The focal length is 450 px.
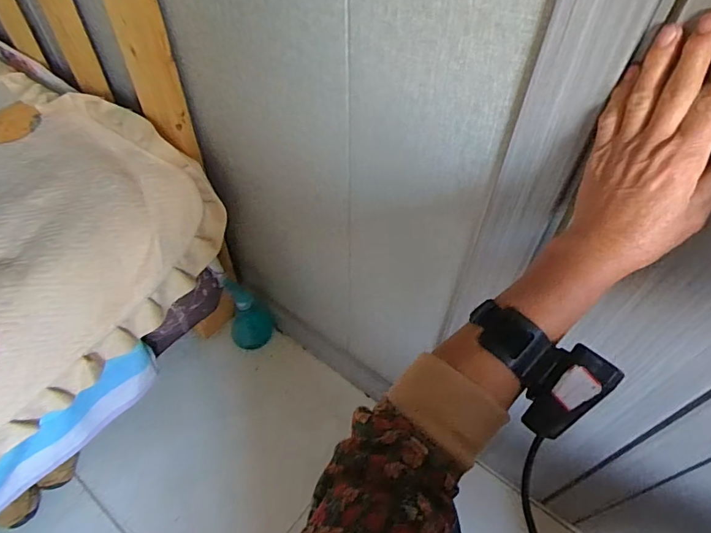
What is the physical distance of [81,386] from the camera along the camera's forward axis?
0.741 metres

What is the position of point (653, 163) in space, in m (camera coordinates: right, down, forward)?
(0.197, -0.068, 0.295)

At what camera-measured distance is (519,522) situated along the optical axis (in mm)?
787

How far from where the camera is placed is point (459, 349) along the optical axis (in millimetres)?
335

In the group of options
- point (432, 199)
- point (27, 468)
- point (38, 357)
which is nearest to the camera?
point (432, 199)

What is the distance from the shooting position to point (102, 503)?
3.020 feet

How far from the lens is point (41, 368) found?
664 mm

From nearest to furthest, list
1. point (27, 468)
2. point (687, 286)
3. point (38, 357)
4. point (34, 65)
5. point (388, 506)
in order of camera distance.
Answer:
point (388, 506), point (687, 286), point (38, 357), point (27, 468), point (34, 65)

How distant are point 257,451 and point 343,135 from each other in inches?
32.04

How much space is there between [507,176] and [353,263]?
13.76 inches

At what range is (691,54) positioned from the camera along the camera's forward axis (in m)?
0.279

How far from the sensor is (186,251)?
778 millimetres

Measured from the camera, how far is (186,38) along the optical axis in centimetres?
63.0

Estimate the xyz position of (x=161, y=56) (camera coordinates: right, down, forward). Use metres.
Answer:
(-0.281, -0.304, 0.649)

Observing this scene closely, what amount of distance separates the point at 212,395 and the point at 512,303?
0.865 metres

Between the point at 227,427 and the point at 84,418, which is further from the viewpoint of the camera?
the point at 227,427

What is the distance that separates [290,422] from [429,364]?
2.722ft

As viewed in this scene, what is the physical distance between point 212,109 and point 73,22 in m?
0.326

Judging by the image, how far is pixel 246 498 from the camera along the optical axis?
103.7cm

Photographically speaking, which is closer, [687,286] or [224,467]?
[687,286]

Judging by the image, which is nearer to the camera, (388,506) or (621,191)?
(388,506)

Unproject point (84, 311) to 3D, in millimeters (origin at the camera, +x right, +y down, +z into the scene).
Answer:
(-443, 73, 732)

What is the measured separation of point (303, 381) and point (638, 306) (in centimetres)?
80.3
